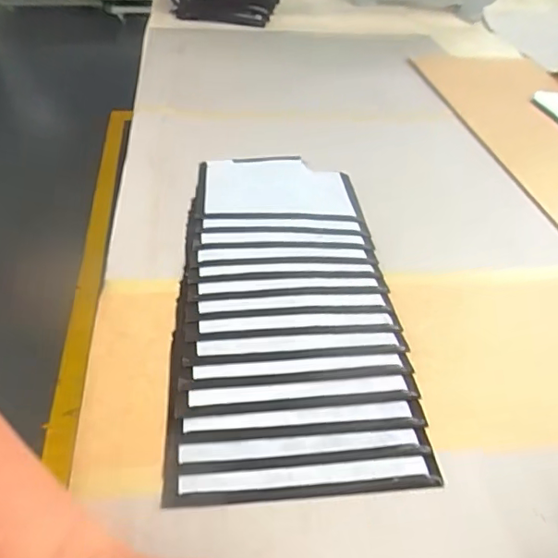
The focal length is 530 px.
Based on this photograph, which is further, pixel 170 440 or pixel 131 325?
pixel 131 325

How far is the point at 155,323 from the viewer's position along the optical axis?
0.416m

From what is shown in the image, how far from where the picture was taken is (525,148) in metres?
0.716

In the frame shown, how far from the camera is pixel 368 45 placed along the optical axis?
93.9 cm

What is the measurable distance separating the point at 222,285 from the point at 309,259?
0.083 m

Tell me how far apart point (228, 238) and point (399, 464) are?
0.253 meters

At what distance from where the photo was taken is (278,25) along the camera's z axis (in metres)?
0.992

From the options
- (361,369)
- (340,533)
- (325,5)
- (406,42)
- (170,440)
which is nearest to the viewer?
(340,533)

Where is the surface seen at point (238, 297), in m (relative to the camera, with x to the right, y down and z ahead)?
(-0.033, 0.016, 0.437)

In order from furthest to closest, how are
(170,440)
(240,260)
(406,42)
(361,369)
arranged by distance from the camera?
(406,42) > (240,260) > (361,369) > (170,440)

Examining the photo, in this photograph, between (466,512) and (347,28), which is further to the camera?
(347,28)

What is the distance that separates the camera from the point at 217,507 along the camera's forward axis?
0.311 metres

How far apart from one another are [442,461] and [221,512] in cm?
14.4

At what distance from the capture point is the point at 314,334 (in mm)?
409

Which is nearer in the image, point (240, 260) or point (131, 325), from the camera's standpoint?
point (131, 325)

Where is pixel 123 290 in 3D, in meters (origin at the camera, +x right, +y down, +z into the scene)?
(-0.129, 0.010, 0.438)

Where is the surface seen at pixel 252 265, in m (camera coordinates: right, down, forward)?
(-0.023, -0.012, 0.468)

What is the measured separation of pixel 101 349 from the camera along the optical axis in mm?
392

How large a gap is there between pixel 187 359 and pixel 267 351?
6.0 centimetres

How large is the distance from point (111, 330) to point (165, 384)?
6.8 cm

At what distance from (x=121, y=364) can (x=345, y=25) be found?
0.828 meters

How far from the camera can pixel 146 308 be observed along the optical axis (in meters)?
0.426

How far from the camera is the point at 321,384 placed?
0.378 meters
